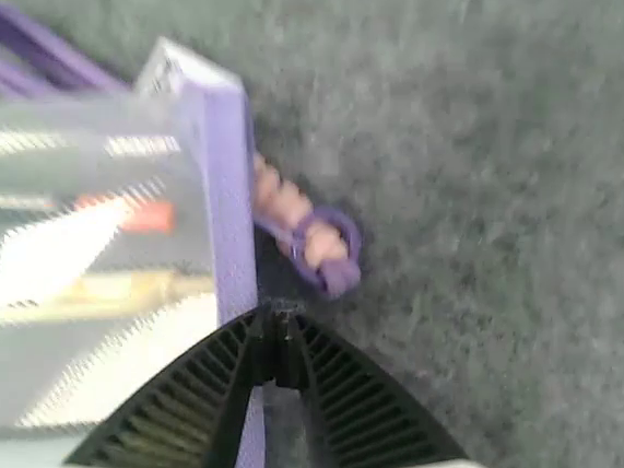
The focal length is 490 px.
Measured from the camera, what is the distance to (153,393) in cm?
9.4

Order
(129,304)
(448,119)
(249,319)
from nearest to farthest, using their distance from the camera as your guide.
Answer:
1. (249,319)
2. (129,304)
3. (448,119)

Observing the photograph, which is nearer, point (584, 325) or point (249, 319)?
point (249, 319)

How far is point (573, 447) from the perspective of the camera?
5.91 inches

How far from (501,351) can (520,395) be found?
1.4 centimetres

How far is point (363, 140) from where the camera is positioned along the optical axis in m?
0.16

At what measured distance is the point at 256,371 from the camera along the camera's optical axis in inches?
4.53

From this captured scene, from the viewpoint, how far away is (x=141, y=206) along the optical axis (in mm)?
146

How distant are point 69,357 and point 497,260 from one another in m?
0.14

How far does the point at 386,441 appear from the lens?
0.280ft

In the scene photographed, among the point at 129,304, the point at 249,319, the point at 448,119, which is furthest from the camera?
the point at 448,119

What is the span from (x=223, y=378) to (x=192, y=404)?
1.1 cm

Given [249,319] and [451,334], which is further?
[451,334]

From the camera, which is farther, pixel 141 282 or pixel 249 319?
pixel 141 282

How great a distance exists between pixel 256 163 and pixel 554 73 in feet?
0.36

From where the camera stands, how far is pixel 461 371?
152 millimetres

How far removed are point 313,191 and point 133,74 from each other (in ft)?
0.23

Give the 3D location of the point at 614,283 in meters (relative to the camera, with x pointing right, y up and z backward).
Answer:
(0.099, -0.016, -0.160)

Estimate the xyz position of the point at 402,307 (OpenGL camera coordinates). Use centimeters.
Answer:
(2.9, -2.3, -15.4)

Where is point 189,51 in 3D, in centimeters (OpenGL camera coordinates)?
(-4.1, 6.0, -16.5)

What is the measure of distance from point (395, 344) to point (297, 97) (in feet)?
0.28

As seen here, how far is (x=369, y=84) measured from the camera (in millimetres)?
168

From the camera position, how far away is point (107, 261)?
0.15 meters
